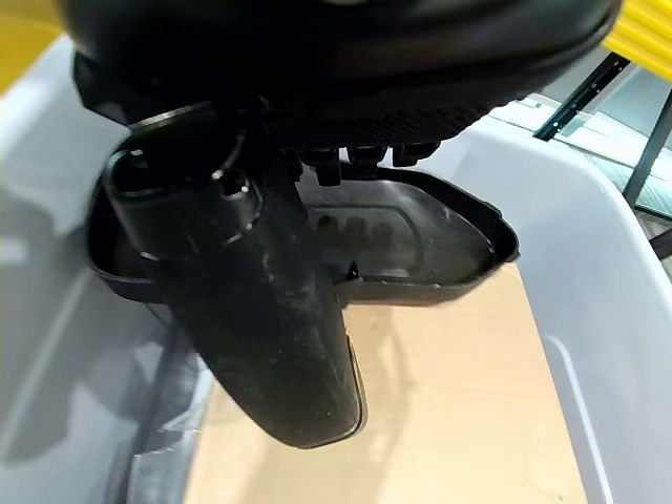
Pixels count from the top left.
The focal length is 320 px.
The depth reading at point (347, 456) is 0.18 meters.
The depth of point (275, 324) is 0.07 meters.
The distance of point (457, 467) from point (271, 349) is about 0.19 meters.
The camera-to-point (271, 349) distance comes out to 0.07 meters.
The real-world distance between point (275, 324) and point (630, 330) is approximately 0.25 meters.
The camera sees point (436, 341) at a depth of 0.24 meters.
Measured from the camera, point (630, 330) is 0.21 meters away.
